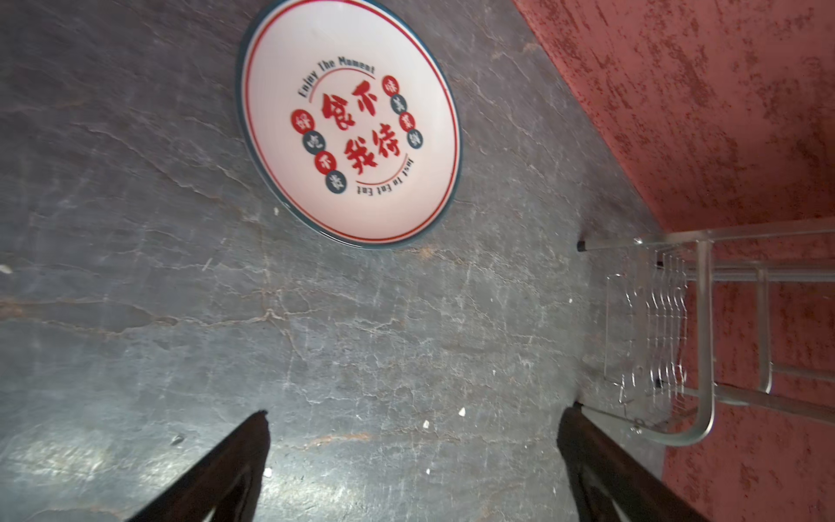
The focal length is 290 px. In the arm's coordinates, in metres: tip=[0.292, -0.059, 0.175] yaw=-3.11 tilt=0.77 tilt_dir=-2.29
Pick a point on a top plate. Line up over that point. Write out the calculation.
Top plate: at (346, 105)
Spot straight below the gripper: (299, 340)
Error right in the picture ~ 0.032 m
Error up in the picture ~ 0.185 m
Picture right, in the arm's axes = (cos(yaw), sin(yaw)) = (cos(-3.11), sin(-3.11)) = (-1.000, -0.032)
Picture up, in the arm's axes = (-sin(yaw), cos(yaw)) = (0.032, -1.000)
Move = error right * picture right + error up * picture up = 0.032 * (-1.000, -0.032) + 0.185 * (0.032, -1.000) = (-0.026, -0.186) m
New position = tip + move = (0.292, -0.059) + (-0.026, -0.186) = (0.266, -0.245) m
Length of the move = sqrt((-0.026)**2 + (-0.186)**2) = 0.188 m
Lined up before moving (within 0.02 m)? 0.188 >= 0.02, so no
